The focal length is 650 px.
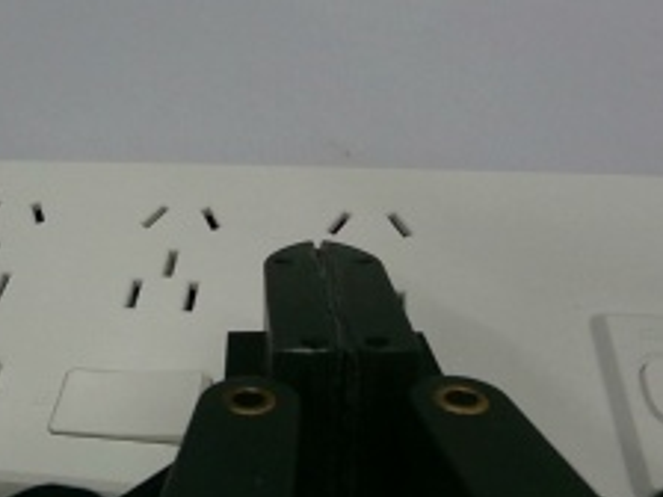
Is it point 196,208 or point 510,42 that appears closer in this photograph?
point 196,208

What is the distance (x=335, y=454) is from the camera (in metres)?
0.080

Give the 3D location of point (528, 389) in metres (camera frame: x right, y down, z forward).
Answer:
(0.035, 0.026, 0.121)

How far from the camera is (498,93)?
0.732 feet

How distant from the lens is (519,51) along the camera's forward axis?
240 millimetres

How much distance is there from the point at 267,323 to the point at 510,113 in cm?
15.5

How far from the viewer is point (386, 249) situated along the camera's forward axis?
14.4 cm

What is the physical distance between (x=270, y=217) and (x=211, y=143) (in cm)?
6.7

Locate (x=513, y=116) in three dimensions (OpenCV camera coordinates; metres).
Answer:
(0.058, -0.042, 0.215)

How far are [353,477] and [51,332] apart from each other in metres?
0.078

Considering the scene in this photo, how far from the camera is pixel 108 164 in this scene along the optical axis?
0.534 ft

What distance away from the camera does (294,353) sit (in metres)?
0.078

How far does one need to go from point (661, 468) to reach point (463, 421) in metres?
0.060

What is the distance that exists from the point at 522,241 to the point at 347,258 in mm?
58

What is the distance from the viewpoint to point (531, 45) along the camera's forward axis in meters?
0.242

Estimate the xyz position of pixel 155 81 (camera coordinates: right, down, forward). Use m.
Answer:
(-0.065, -0.061, 0.230)

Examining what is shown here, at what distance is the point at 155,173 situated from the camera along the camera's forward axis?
0.526 ft

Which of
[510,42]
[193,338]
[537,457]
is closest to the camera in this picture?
[537,457]

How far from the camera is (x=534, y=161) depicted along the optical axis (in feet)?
0.658

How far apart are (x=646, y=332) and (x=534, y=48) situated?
14.3cm

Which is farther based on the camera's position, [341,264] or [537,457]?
[341,264]

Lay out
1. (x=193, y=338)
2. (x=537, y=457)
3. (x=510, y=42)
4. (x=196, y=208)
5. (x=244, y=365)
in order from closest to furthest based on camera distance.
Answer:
(x=537, y=457) → (x=244, y=365) → (x=193, y=338) → (x=196, y=208) → (x=510, y=42)

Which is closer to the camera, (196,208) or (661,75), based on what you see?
(196,208)
